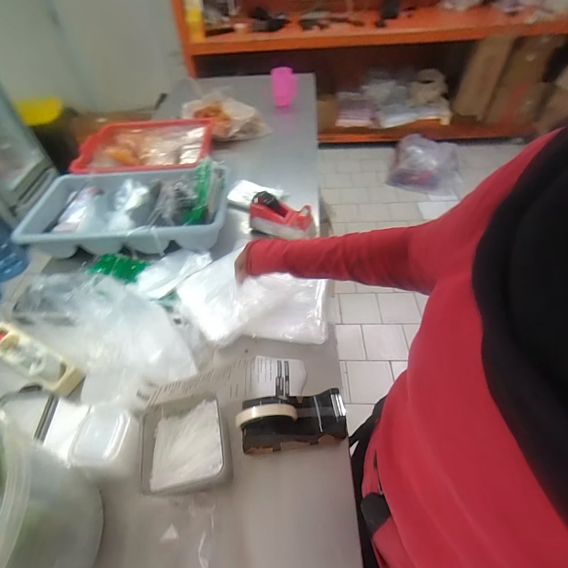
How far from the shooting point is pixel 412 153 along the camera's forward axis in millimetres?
2351

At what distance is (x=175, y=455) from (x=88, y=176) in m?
0.86

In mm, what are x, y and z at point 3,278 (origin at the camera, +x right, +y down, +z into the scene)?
(-1864, -33, 2046)

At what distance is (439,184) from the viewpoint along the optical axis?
91.45 inches

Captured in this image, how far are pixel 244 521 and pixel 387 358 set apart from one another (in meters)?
1.21

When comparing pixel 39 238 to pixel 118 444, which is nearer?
pixel 118 444

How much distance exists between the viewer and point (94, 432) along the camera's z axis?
1.476 ft

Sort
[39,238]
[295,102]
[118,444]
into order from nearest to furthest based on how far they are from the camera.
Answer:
[118,444]
[39,238]
[295,102]

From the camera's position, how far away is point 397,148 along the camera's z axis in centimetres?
261.6

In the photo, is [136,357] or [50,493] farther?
[136,357]

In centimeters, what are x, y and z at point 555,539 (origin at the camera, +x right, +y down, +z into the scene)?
(14.8, 14.0, 17.5)

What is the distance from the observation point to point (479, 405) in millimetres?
234

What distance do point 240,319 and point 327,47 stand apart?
2.51m

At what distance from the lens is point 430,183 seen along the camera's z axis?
2.33 m

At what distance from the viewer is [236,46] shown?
2371 mm

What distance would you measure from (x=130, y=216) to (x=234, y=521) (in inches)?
27.97

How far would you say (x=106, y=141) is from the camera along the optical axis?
1.11m

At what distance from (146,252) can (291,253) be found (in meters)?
0.44

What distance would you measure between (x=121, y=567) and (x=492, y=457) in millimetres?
492

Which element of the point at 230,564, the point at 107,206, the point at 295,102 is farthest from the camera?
the point at 295,102

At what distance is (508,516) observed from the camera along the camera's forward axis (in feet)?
0.65

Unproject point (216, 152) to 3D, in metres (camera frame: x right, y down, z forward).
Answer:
(-0.245, -0.475, 1.152)
